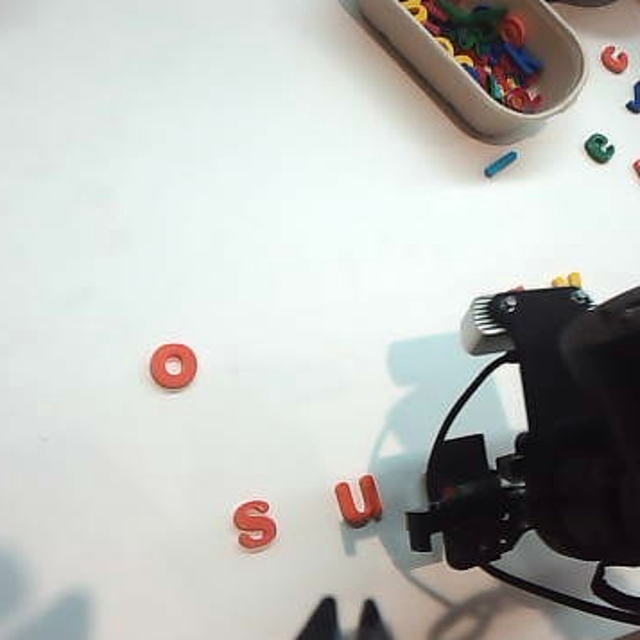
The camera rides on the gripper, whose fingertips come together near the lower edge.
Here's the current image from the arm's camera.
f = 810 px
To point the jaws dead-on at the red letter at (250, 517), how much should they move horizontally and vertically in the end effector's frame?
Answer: 0.085 m left, 0.225 m down
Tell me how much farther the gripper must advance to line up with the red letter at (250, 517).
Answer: 0.253 m
